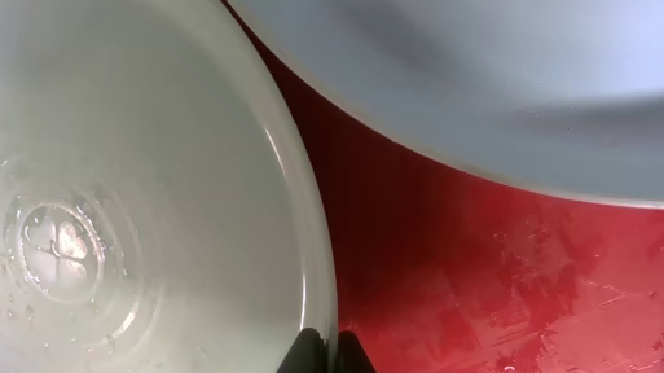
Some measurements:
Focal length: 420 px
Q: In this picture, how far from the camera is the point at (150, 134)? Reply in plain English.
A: Approximately 105 mm.
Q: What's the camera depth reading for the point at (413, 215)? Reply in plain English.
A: Estimated at 98 mm.
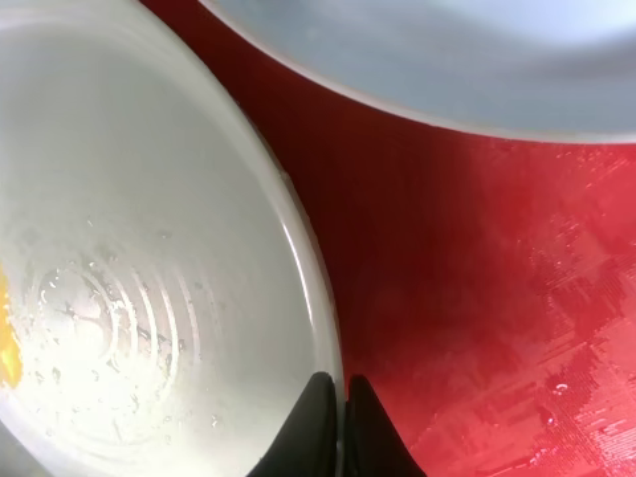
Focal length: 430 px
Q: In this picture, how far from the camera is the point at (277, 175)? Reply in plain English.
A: Approximately 98 mm.
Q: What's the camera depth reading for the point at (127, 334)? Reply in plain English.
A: Estimated at 126 mm.
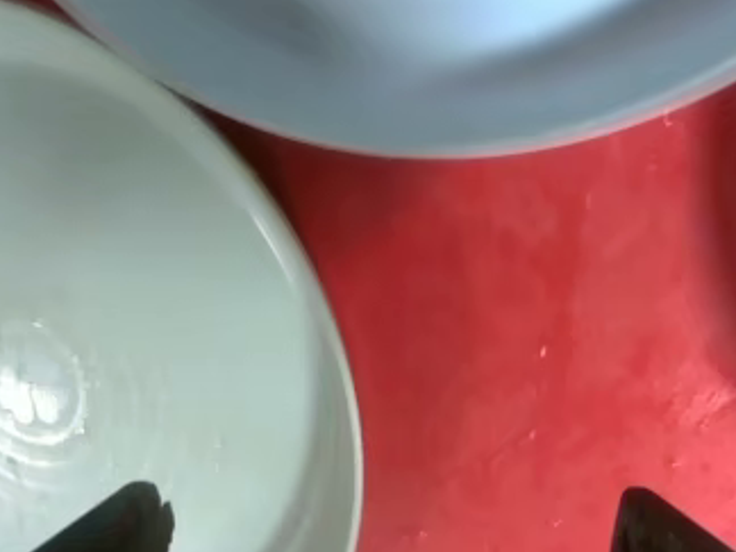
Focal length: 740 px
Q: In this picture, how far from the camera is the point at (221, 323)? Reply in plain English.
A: Approximately 168 mm.
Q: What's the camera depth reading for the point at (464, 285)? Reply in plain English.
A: Estimated at 154 mm.
